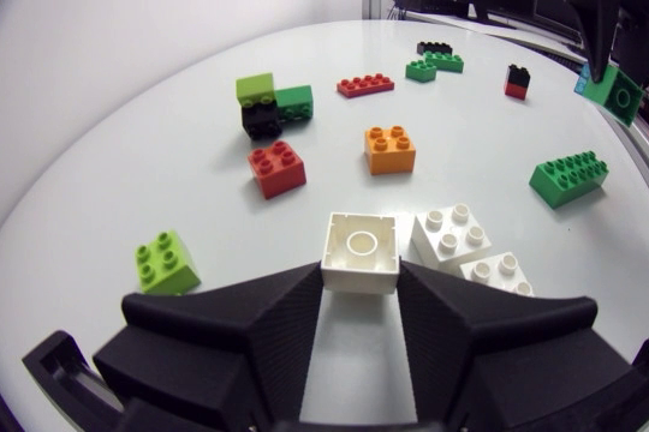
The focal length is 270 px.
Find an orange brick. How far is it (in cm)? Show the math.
Location: (390, 150)
Endpoints: (365, 151), (414, 148)
Span in the image = sqrt((414 - 365)^2 + (151 - 148)^2) = 49 px
Physical span ≈ 3.4 cm
Distance = focal length * physical span / span in the image = 270 * 3.4 / 49 = 18.7 cm
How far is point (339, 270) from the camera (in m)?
0.101
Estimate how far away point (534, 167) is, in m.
0.203
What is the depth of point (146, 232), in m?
0.153
